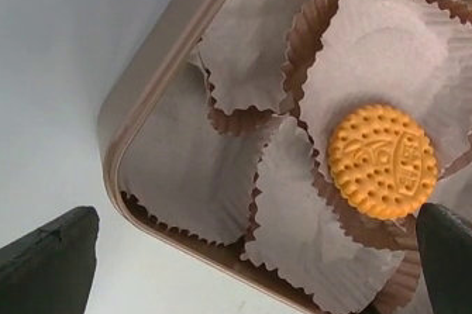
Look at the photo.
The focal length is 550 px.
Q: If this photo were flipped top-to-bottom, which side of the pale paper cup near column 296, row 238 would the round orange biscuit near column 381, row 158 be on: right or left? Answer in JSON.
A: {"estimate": "right"}
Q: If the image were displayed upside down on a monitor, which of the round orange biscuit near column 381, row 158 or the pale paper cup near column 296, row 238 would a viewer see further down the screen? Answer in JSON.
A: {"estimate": "the round orange biscuit"}
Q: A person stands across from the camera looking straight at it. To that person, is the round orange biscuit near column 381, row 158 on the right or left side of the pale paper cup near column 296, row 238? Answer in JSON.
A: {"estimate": "left"}
